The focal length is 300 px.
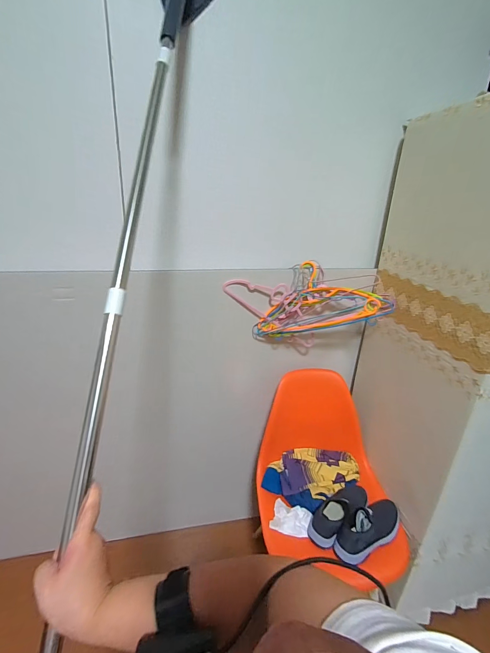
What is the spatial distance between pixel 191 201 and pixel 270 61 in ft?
1.527

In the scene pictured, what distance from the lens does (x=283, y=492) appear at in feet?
3.534

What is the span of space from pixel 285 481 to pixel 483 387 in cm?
69.5

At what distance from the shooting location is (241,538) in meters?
1.426

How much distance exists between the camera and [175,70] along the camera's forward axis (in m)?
0.792

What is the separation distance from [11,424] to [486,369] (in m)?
2.208

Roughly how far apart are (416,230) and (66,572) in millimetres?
1100

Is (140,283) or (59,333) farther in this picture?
(59,333)

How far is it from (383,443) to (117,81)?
140.5 centimetres

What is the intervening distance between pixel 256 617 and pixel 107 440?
129.6 centimetres

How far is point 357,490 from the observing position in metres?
1.073

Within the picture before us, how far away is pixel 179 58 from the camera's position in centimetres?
78.8

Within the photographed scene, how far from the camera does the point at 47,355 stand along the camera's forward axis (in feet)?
6.357

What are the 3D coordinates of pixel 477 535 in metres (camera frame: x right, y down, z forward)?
(0.755, 0.677, 0.990)

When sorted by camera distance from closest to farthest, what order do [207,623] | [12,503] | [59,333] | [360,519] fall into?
1. [207,623]
2. [360,519]
3. [12,503]
4. [59,333]

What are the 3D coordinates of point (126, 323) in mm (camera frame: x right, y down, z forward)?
(-505, -15, 1300)

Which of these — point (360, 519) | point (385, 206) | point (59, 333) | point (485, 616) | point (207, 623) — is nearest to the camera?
point (207, 623)

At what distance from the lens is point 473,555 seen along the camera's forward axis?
3.354 feet

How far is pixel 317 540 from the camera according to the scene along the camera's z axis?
95.2 cm

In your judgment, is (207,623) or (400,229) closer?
(207,623)

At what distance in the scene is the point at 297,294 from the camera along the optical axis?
0.997m

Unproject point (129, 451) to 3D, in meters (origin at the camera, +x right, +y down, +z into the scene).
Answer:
(-0.542, 0.586, 1.454)

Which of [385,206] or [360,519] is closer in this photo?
[360,519]
